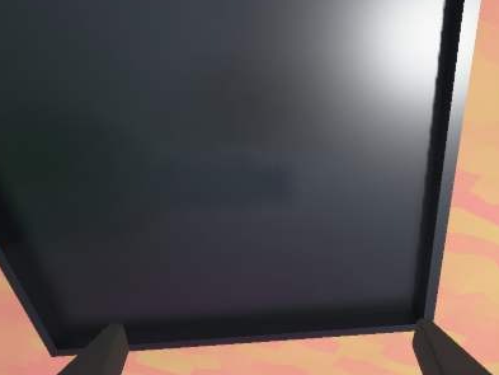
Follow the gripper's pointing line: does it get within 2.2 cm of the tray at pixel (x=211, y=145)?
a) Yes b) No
b) No
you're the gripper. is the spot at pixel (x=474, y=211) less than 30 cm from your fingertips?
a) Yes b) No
a) Yes
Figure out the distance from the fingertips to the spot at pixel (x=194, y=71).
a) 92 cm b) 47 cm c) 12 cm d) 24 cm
c) 12 cm
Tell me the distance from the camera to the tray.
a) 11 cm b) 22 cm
b) 22 cm
